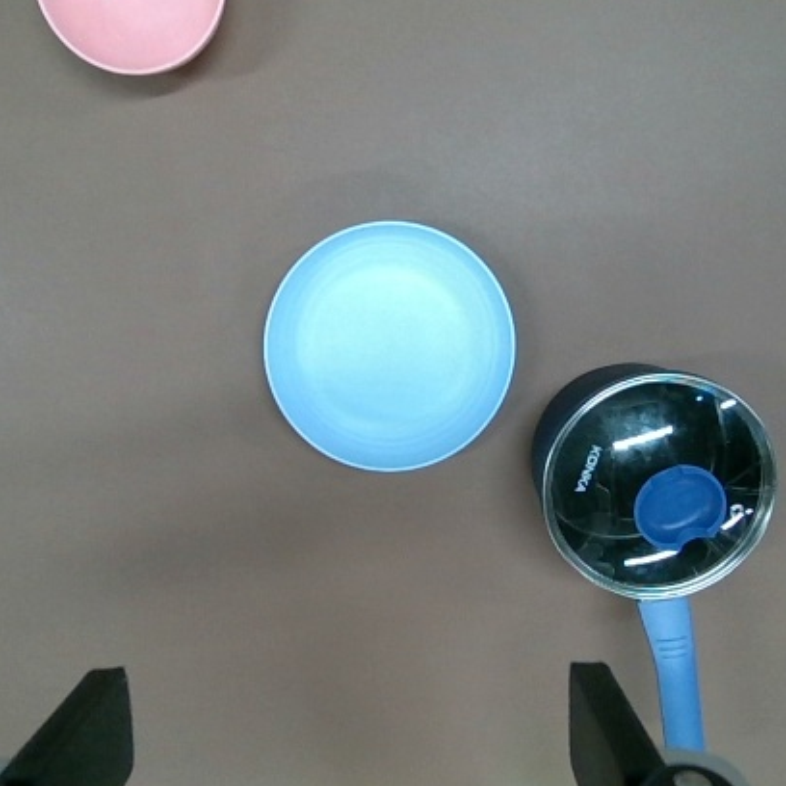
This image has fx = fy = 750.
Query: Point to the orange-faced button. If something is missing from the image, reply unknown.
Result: unknown
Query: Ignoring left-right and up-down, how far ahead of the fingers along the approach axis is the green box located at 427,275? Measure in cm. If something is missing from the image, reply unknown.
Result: unknown
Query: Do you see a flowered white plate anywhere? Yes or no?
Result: no
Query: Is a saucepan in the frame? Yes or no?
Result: yes
